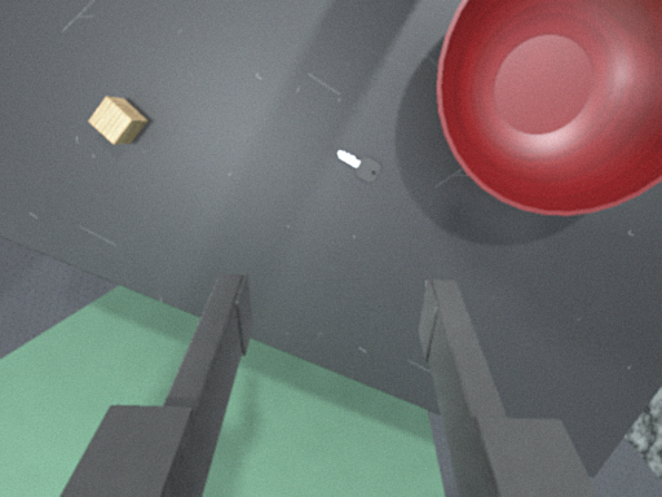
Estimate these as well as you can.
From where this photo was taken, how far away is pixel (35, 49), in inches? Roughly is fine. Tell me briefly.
It's about 15 inches away.

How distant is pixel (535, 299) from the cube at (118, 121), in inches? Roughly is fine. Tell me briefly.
Around 17 inches, point to point.

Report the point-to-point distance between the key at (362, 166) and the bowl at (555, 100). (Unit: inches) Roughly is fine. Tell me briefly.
I get 7 inches.

